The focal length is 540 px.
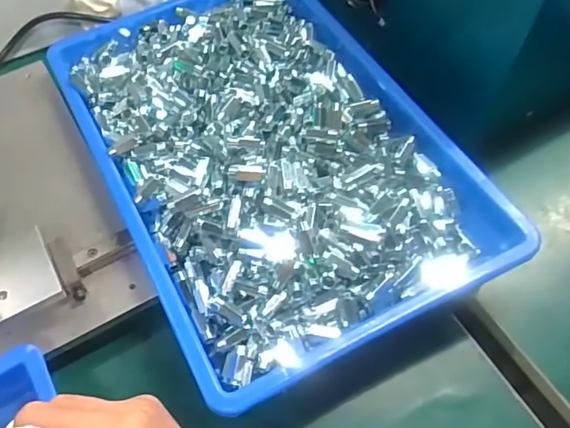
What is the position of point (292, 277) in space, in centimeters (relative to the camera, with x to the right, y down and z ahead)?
(0.4, 4.4, 37.5)

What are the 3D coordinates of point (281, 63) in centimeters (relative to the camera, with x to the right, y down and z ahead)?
(-0.4, -12.7, 45.6)

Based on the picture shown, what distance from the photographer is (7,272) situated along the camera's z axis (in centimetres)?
35.2

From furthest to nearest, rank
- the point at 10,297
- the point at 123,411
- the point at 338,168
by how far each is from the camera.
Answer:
the point at 338,168 → the point at 10,297 → the point at 123,411

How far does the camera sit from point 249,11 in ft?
1.662

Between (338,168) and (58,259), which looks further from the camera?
(338,168)

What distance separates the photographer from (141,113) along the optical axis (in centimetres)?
42.1

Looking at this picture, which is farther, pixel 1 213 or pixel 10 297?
pixel 1 213

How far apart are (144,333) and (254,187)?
137mm

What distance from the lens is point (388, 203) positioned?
0.392 meters

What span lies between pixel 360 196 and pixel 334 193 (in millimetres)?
19

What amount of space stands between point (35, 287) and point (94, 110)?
6.34 inches

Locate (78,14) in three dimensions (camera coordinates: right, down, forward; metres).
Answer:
(-0.215, -0.208, 0.540)

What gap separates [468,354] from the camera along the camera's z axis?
0.397 m

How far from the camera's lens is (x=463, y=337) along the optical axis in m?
0.400

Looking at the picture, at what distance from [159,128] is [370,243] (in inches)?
7.13

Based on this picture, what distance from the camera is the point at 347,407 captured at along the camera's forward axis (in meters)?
0.371

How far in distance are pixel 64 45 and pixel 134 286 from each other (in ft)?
0.800

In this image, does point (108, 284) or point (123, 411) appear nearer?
point (123, 411)

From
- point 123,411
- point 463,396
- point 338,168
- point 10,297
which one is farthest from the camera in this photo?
point 338,168

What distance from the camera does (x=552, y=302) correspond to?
0.424 metres

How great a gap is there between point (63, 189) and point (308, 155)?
20.0 centimetres

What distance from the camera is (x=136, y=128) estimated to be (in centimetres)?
41.9
